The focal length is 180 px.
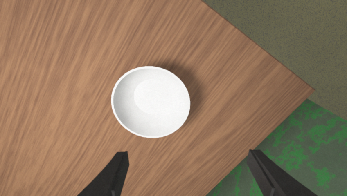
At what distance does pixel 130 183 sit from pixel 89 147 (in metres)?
0.130

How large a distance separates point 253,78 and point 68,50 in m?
0.322

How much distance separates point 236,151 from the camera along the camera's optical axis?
0.378m

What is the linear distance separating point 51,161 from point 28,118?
0.111 meters

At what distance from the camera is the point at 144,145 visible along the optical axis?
37.3 centimetres

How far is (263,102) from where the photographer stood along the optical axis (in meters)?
0.334

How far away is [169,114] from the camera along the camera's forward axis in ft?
1.089

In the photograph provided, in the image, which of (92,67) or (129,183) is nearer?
(92,67)

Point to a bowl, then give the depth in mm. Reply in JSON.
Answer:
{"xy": [150, 102], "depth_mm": 330}

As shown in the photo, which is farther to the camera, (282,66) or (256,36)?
(256,36)

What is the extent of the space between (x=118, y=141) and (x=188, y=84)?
0.614 ft

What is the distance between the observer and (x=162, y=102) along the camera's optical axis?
1.082ft

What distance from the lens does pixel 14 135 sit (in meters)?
0.364

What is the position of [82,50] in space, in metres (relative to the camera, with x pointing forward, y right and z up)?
(0.298, -0.152, 0.081)

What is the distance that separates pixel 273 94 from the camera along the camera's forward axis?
1.075 feet

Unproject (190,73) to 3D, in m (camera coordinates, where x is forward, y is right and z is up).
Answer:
(0.313, 0.029, 0.043)

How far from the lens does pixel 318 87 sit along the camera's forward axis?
106.9 centimetres
